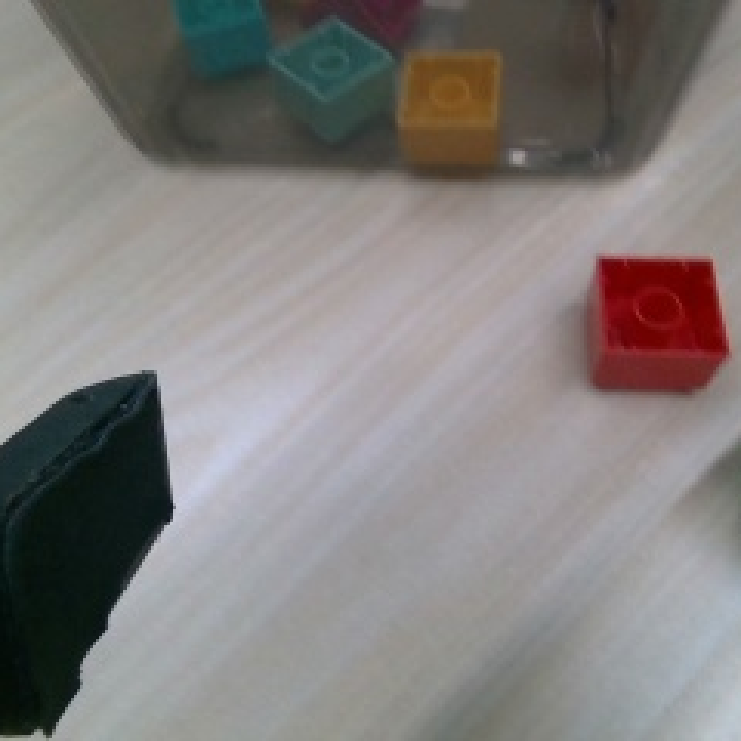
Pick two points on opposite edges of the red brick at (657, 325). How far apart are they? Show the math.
True size ≈ 3.6 cm
Edge pixels: (657, 260), (657, 390)
Apparent size = 390 − 260 = 130 px
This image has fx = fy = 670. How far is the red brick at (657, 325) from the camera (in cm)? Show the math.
Depth = focal length × true size / apparent size = 670 × 3.6 / 130 = 18.6 cm
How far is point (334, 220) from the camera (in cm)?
23.2
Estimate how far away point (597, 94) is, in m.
0.199
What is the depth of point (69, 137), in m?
0.262
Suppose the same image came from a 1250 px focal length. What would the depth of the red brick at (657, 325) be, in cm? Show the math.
Depth = focal length × true size / apparent size = 1250 × 3.6 / 130 = 34.6 cm
